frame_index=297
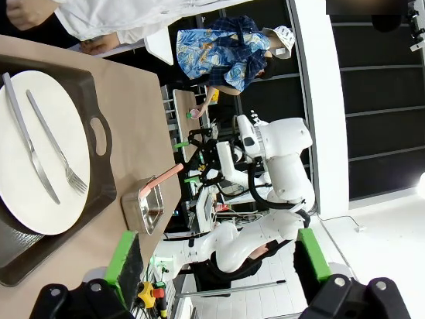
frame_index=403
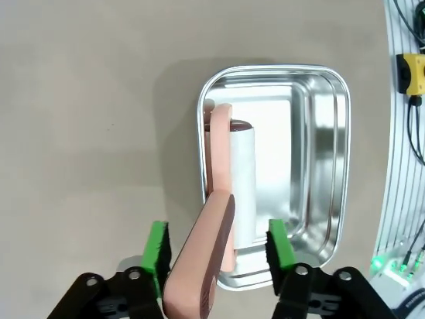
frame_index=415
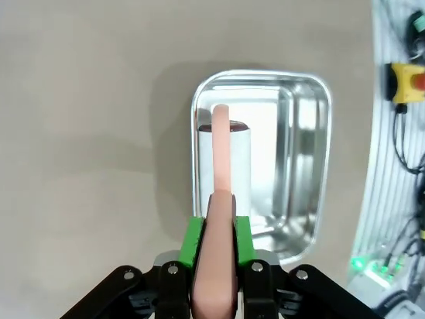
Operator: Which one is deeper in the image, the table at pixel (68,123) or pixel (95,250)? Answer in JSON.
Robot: {"value": "pixel (95,250)"}
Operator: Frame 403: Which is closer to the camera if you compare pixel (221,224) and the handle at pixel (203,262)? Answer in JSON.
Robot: {"value": "handle at pixel (203,262)"}
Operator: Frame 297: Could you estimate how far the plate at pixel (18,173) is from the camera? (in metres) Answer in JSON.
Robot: {"value_m": 0.32}
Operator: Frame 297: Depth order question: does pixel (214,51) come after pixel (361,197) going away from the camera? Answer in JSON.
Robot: {"value": false}
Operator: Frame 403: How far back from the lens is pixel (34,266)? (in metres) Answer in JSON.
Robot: {"value_m": 0.23}
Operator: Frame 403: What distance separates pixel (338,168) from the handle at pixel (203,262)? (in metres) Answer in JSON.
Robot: {"value_m": 0.16}
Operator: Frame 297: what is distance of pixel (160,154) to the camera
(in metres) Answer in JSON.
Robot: {"value_m": 1.09}
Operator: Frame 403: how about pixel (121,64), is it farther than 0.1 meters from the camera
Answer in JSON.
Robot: {"value": true}
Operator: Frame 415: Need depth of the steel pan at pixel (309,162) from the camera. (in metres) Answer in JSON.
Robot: {"value_m": 0.27}
